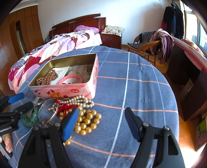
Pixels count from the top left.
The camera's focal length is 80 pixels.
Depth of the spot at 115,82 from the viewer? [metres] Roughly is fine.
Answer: 0.20 metres
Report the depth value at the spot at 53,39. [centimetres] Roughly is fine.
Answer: 104 centimetres
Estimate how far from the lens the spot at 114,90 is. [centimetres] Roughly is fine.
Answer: 18 centimetres
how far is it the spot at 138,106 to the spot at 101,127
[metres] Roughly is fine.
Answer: 0.08 metres
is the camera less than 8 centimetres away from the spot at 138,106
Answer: Nope
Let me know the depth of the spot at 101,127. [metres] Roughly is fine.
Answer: 0.13 metres
